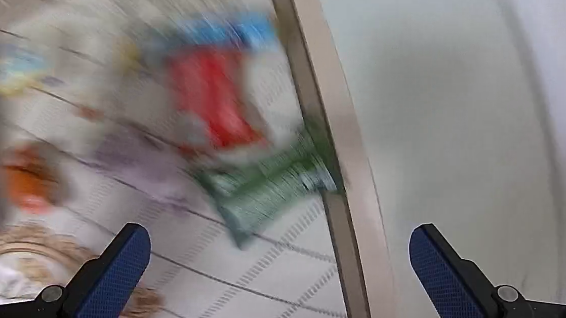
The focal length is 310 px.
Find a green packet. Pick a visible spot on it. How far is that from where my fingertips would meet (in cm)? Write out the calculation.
Where the fingertips would meet: pixel (282, 222), depth ≈ 12.9 cm
Green packet: pixel (249, 196), depth ≈ 27.3 cm
Ahead = object depth - fingertip depth = 27.3 - 12.9 = 14.4 cm
Right of the fingertips ≈ -2.8 cm
Down from the fingertips ≈ 1.7 cm
Distance = sqrt(ahead^2 + right^2 + down^2) = sqrt(14.4^2 + (-2.8)^2 + 1.7^2) = 14.8 cm
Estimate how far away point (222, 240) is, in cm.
26.7
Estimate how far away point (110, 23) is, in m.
0.29
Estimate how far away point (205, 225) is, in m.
0.27
